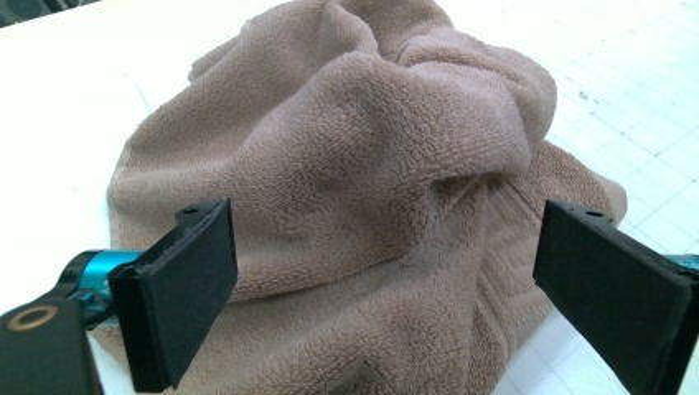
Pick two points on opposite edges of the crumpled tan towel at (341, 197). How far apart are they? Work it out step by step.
Physical size: about 29.2 cm
Edges: (107, 197), (625, 197)
Size in pixels = 625 - 107 = 518 px
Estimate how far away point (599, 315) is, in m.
0.077
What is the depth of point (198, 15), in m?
0.352
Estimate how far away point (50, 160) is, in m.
0.243
